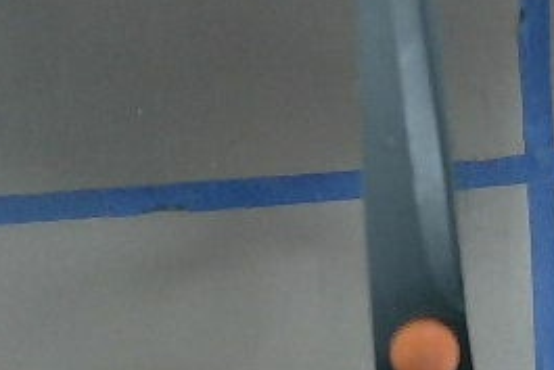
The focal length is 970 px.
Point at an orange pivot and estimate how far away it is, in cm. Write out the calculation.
Position in the image: (425, 354)
Edge pixels: (389, 354), (460, 354)
Span in pixels = 460 − 389 = 71 px
Actual span ≈ 1.0 cm
Distance from the camera = focal length × actual span ÷ span in pixels = 970 × 1.0 ÷ 71 = 13.7 cm
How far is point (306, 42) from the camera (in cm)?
30.4
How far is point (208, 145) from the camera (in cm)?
30.8
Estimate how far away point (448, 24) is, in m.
0.30
